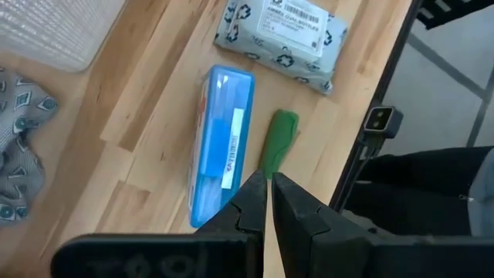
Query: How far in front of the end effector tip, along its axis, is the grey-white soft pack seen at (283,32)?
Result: Around 27.6 cm to go.
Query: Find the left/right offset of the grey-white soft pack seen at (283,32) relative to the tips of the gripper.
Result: Something like 3.6 cm right.
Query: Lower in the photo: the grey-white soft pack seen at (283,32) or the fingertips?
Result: In the photo, the fingertips appear lower than the grey-white soft pack seen at (283,32).
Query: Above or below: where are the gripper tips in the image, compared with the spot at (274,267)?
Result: The gripper tips appear above the spot at (274,267) in the image.
